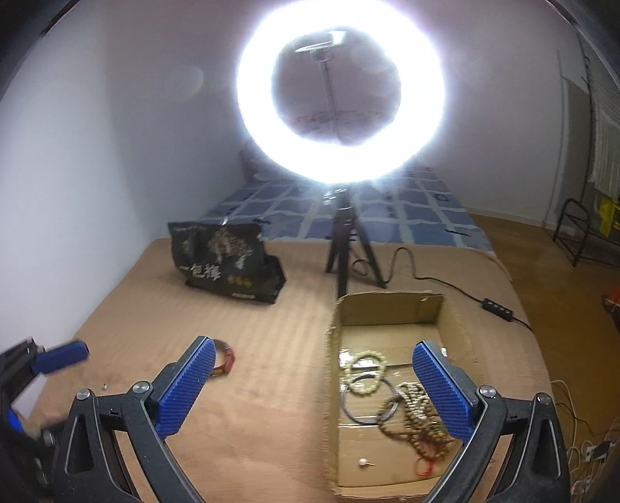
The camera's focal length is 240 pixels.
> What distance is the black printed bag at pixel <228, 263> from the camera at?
About 0.411 m.
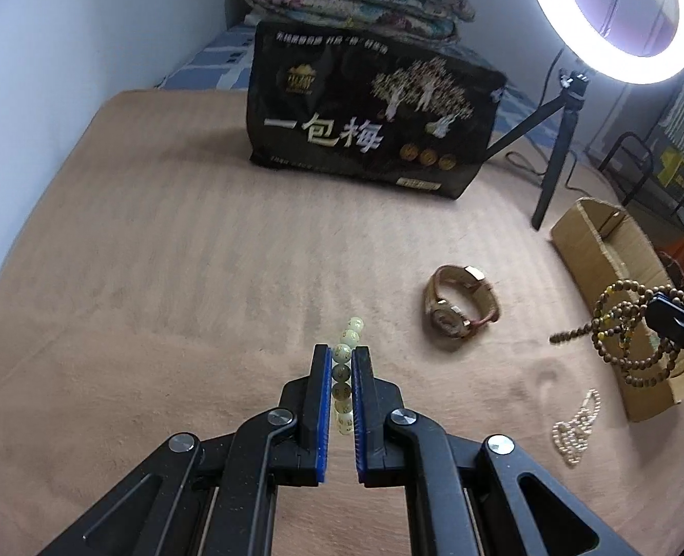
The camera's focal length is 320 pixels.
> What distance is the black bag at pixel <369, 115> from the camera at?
About 0.265 m.
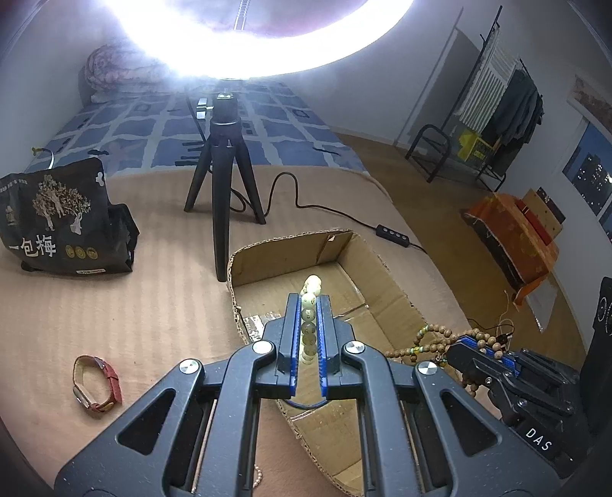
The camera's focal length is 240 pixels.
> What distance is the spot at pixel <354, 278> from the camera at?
About 0.313 m.
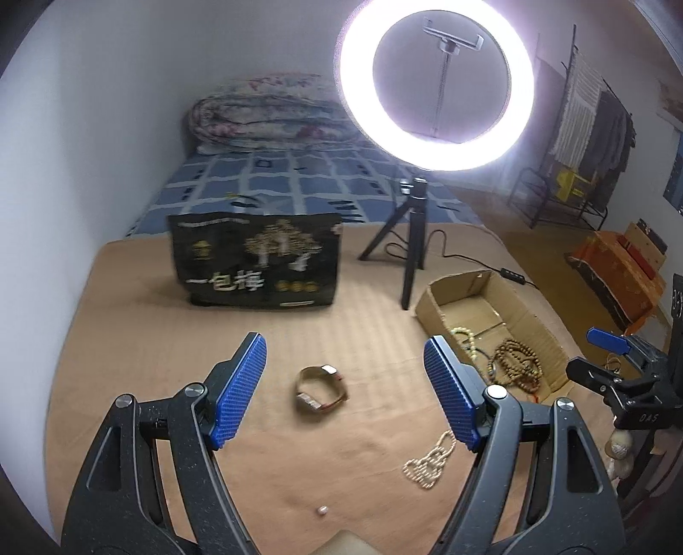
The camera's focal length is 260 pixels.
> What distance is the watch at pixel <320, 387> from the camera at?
About 0.300 m.
